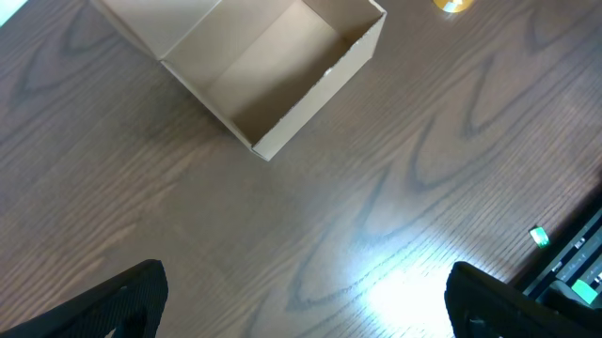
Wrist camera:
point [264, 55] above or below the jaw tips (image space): Above.
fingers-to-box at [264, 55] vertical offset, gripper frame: Up: 2.9 centimeters.
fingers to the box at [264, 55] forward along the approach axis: 36.2 centimeters.
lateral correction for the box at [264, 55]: Left.
